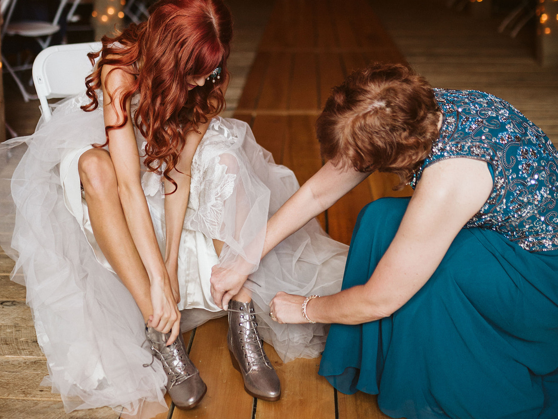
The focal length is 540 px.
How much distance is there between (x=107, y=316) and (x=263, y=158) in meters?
0.79

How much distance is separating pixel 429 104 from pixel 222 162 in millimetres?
650

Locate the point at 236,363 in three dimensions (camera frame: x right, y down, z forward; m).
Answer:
(-0.12, 0.44, 1.52)

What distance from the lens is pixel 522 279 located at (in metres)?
1.24

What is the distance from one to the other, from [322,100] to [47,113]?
251cm

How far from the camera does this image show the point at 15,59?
184 inches

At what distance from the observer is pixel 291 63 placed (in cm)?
507

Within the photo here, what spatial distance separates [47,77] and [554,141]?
278cm

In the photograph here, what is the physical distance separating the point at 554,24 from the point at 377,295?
14.1 ft

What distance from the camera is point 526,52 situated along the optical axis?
17.3ft

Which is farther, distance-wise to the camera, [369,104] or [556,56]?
[556,56]

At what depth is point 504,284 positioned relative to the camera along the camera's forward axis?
1.23 meters

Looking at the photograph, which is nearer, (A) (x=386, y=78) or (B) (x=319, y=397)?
(A) (x=386, y=78)

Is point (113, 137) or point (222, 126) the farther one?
point (222, 126)

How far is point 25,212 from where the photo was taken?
4.92 ft

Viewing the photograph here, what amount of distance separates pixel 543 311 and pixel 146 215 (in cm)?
100

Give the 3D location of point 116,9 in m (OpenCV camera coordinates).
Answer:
(-1.39, -1.70, 4.56)

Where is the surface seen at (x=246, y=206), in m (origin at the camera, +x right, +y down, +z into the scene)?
(-0.09, -0.01, 1.54)

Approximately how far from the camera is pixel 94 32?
5045 millimetres

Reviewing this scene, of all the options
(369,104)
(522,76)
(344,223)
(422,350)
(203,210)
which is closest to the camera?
(369,104)

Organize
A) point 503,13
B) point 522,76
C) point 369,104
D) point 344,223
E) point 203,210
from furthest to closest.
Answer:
point 503,13, point 522,76, point 344,223, point 203,210, point 369,104

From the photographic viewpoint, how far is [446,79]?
4.40m

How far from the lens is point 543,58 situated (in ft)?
15.6
